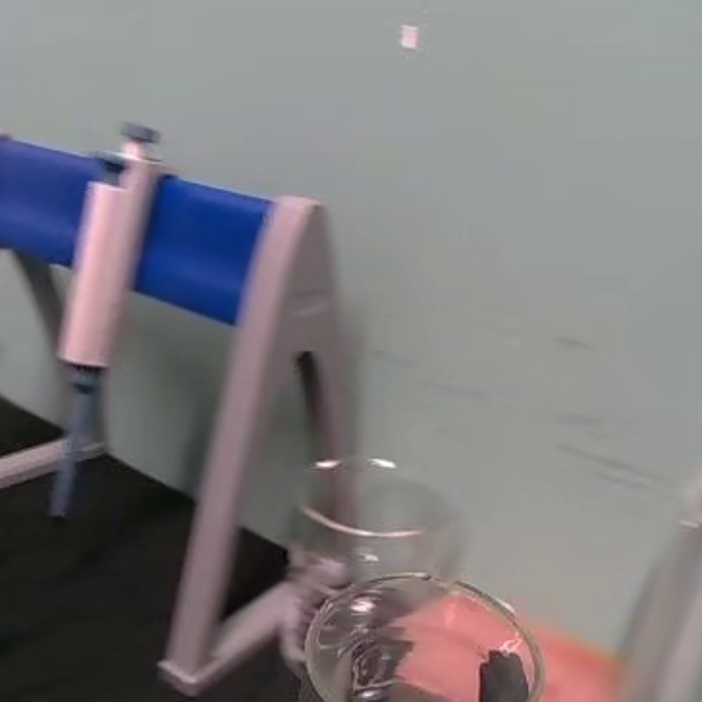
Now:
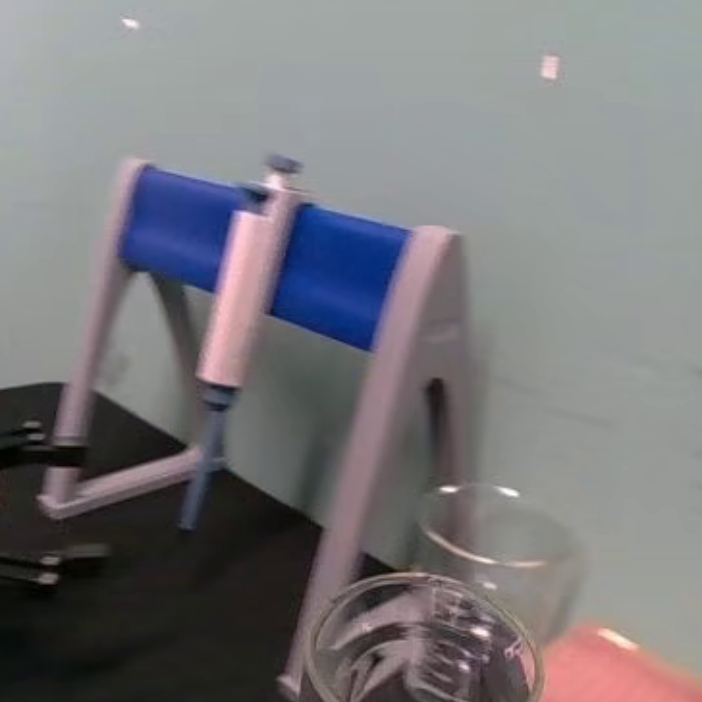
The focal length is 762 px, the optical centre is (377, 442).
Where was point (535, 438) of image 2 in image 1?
[410, 410]
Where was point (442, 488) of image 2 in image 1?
[320, 463]
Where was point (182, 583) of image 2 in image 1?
[57, 573]
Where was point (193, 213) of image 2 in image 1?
[49, 185]
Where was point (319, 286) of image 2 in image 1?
[183, 260]
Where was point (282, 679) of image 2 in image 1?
[162, 665]
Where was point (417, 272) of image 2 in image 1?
[280, 244]
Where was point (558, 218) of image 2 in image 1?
[423, 190]
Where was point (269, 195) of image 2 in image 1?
[126, 166]
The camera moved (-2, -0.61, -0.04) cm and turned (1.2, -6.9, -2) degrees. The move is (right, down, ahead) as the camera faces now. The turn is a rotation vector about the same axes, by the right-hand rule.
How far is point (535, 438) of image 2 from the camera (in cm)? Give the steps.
Match in image 1: (410, 410)
Lens distortion: small
Corrected for the turn = (410, 410) rotated by (-1.2, 6.9, 2) degrees = (504, 428)
Shift in x = 504 - 535 = -31 px
Pixels from centre = 504 - 377 = 127 px
Depth = (focal length · move right - pixels from centre · move ahead) / shift = (762 · (-2) - 127 · (-0.04)) / (-31) = (-1524 - (-5.08)) / (-31) = -1518.92 / (-31) = 49.0 cm
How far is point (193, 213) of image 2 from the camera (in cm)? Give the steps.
Match in image 1: (49, 185)
Lens distortion: small
Corrected for the turn = (49, 185) rotated by (-1.2, 6.9, 2) degrees = (163, 204)
Shift in x = 163 - 193 = -30 px
Pixels from centre = 163 - 377 = -214 px
Depth = (focal length · move right - pixels from centre · move ahead) / shift = (762 · (-2) - (-214) · (-0.04)) / (-30) = (-1524 - 8.56) / (-30) = -1532.56 / (-30) = 51.1 cm
